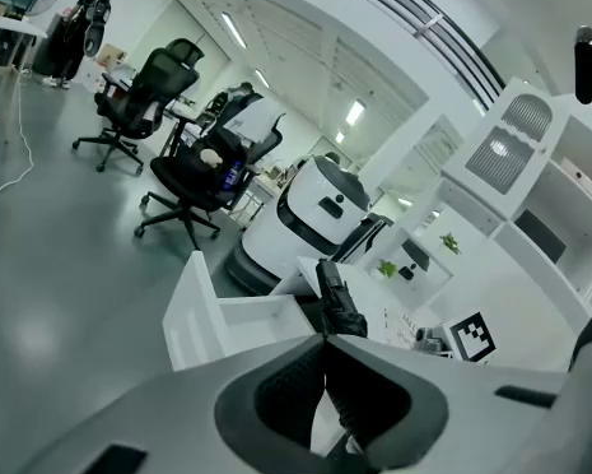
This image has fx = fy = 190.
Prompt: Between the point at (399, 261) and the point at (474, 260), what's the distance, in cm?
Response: 80.4cm

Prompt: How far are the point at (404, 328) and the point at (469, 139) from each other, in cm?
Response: 72.0cm

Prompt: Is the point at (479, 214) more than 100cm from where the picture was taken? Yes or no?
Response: No

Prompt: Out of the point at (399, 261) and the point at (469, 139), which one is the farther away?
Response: The point at (399, 261)

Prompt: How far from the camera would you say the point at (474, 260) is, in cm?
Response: 49.5cm

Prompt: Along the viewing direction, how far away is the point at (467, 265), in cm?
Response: 49.7cm

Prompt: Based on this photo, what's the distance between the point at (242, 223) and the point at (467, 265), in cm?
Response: 197.6cm

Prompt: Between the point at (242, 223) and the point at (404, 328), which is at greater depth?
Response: The point at (242, 223)

